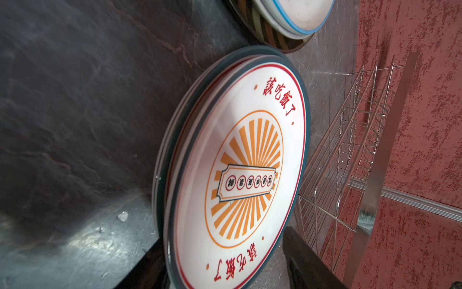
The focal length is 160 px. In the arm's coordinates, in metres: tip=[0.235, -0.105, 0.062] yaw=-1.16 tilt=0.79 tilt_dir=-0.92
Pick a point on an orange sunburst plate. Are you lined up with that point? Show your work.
Orange sunburst plate: pixel (240, 175)
Spot straight below the gripper: (206, 218)
Offset right in the image ≈ 0.039 m
Offset up in the image ≈ 0.014 m
Image right, in the arm's axes = (cos(yaw), sin(yaw)) = (cos(-1.16), sin(-1.16)) = (0.399, -0.917)
Image up, in the arm's axes = (-sin(yaw), cos(yaw)) = (0.917, 0.399)
Move = offset right · image right + offset up · image up = 0.039 · (0.399, -0.917) + 0.014 · (0.917, 0.399) = (0.028, -0.030) m
New position = tip + move = (0.235, -0.105) + (0.028, -0.030) = (0.263, -0.135) m
Length of the move = √(0.028² + (-0.030)²) = 0.041 m
Lined up (within 0.02 m)? 0.041 ≥ 0.02, so no
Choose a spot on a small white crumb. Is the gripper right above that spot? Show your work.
Small white crumb: pixel (123, 216)
Spot straight below the gripper: (206, 218)
Offset right in the image ≈ -0.039 m
Offset up in the image ≈ 0.003 m
Image right, in the arm's axes = (cos(yaw), sin(yaw)) = (cos(-1.16), sin(-1.16)) = (0.399, -0.917)
Image up, in the arm's axes = (-sin(yaw), cos(yaw)) = (0.917, 0.399)
Move = offset right · image right + offset up · image up = -0.039 · (0.399, -0.917) + 0.003 · (0.917, 0.399) = (-0.013, 0.037) m
New position = tip + move = (0.235, -0.105) + (-0.013, 0.037) = (0.222, -0.068) m
Length of the move = √((-0.013)² + 0.037²) = 0.039 m
Lined up (within 0.02 m)? 0.039 ≥ 0.02, so no
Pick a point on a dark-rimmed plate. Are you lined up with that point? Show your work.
Dark-rimmed plate: pixel (287, 45)
Spot straight below the gripper: (206, 218)
Offset right in the image ≈ 0.110 m
Offset up in the image ≈ 0.114 m
Image right, in the arm's axes = (cos(yaw), sin(yaw)) = (cos(-1.16), sin(-1.16)) = (0.399, -0.917)
Image up, in the arm's axes = (-sin(yaw), cos(yaw)) = (0.917, 0.399)
Move = offset right · image right + offset up · image up = 0.110 · (0.399, -0.917) + 0.114 · (0.917, 0.399) = (0.148, -0.055) m
New position = tip + move = (0.235, -0.105) + (0.148, -0.055) = (0.383, -0.160) m
Length of the move = √(0.148² + (-0.055)²) = 0.158 m
Lined up (within 0.02 m)? 0.158 ≥ 0.02, so no
